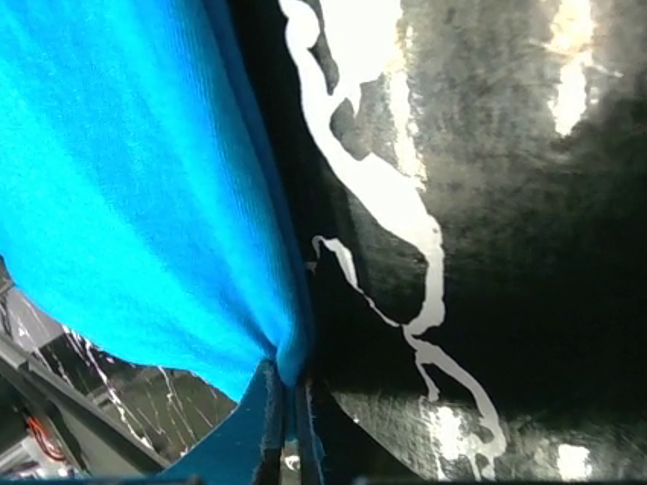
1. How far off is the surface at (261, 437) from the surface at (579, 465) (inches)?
2.2 in.
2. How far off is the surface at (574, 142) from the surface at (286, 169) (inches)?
2.2 in.
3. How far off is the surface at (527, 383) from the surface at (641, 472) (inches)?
0.8 in.
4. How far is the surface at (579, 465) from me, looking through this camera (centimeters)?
10.1 cm.
